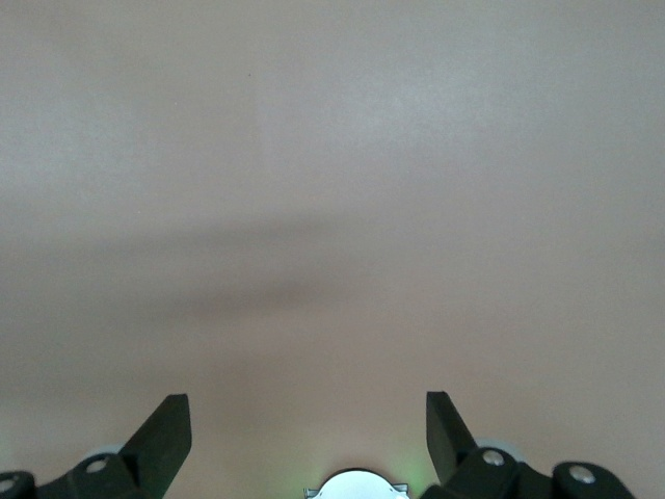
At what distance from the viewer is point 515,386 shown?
67.1 cm

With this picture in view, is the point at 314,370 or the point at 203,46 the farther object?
the point at 314,370

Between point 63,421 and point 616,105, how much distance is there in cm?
101.9

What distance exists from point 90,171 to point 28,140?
0.10 meters

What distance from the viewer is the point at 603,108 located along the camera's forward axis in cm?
57.1

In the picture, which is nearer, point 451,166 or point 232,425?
point 451,166

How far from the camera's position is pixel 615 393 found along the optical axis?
0.67m

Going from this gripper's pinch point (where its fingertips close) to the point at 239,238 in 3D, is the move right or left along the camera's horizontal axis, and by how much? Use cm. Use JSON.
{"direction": "left", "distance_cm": 13.7}

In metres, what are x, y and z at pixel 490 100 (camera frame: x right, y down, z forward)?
(0.223, -0.216, 0.573)

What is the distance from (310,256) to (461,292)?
24.7cm

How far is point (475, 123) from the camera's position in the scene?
58.1 centimetres

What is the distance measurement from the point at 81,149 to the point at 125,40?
17.1 cm

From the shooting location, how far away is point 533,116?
1.890ft

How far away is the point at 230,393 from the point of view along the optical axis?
2.229ft

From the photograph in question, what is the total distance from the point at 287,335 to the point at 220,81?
399 millimetres

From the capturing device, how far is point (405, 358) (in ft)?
2.17

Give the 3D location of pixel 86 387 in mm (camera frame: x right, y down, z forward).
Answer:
(-422, 231, 677)

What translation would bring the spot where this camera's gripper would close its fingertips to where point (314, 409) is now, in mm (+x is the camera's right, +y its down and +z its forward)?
(-25, 210, 522)

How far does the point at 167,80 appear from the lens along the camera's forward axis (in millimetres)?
575

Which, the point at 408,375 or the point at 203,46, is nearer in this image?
the point at 203,46

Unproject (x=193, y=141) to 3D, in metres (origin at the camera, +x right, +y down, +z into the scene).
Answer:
(-0.209, -0.162, 0.593)

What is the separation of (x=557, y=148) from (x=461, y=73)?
7.05 inches

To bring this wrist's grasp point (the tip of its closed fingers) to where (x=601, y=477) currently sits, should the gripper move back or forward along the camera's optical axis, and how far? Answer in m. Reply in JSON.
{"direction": "back", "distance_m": 0.071}

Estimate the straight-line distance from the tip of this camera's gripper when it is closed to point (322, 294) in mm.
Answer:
478

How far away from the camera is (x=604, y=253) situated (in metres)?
0.62
